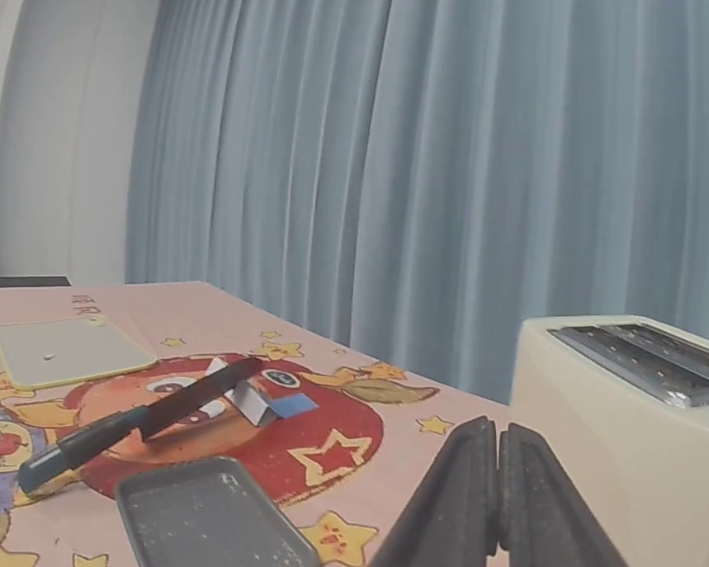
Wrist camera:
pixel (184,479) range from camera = 35.7cm
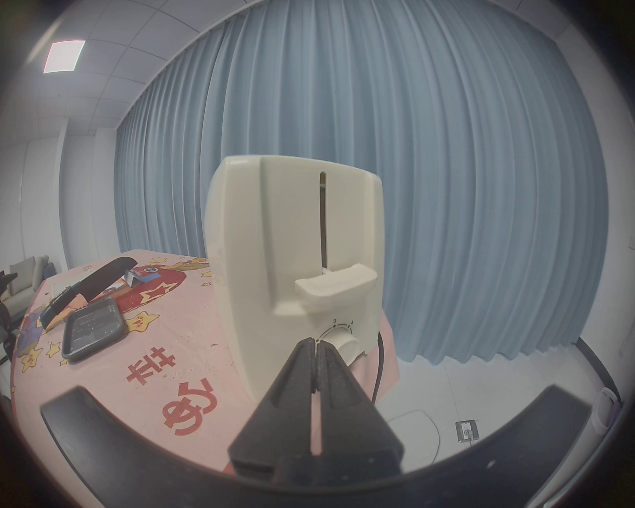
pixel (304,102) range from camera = 74.2cm
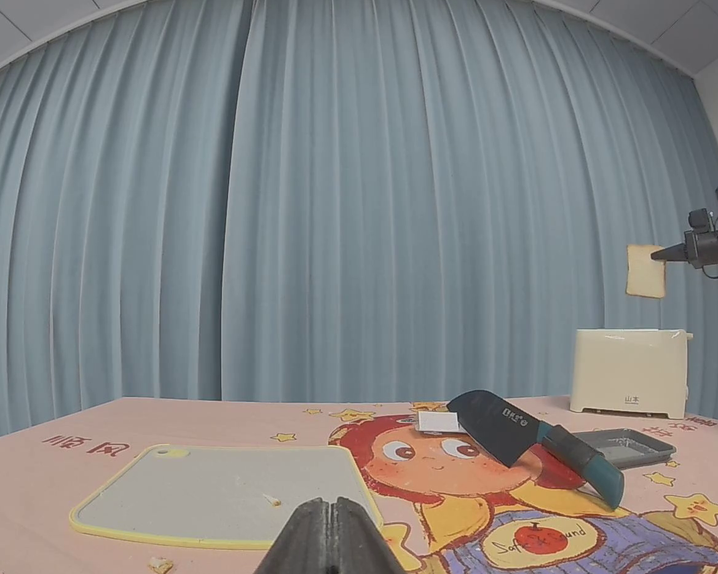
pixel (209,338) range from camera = 107.9cm
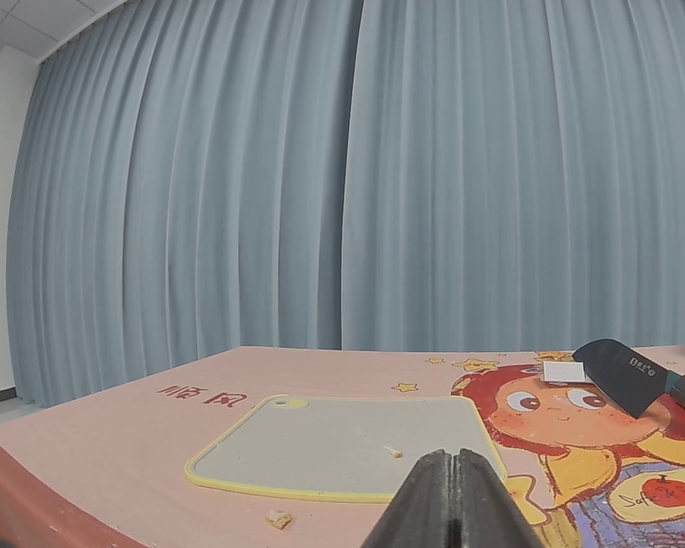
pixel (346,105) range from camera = 123.8cm
